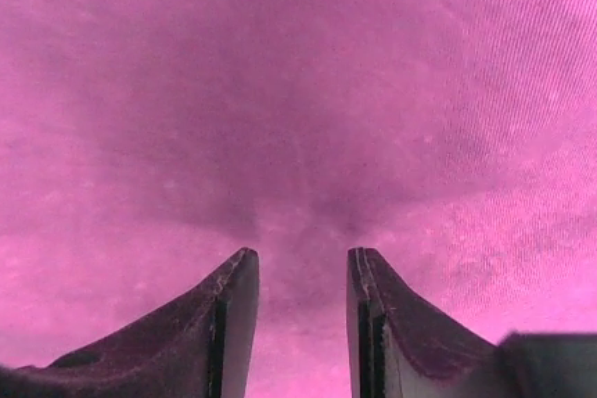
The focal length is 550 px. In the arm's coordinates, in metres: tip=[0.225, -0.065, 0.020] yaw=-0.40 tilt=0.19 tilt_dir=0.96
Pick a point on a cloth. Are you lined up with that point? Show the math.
Cloth: at (488, 71)
Where the gripper would land: (300, 231)
Gap right in the image ≈ 0.043 m
Gap up in the image ≈ 0.052 m
Image right, in the arm's axes = (cos(yaw), sin(yaw)) = (cos(-0.40), sin(-0.40)) = (0.921, -0.389)
Image up, in the arm's axes = (-sin(yaw), cos(yaw)) = (0.389, 0.921)
Move = gap right × image right + gap up × image up = 0.043 × (0.921, -0.389) + 0.052 × (0.389, 0.921) = (0.060, 0.031) m
New position = tip + move = (0.225, -0.065) + (0.060, 0.031) = (0.285, -0.034) m
Distance to move = √(0.060² + 0.031²) = 0.068 m
Lined up (within 0.02 m)? 0.068 ≥ 0.02, so no
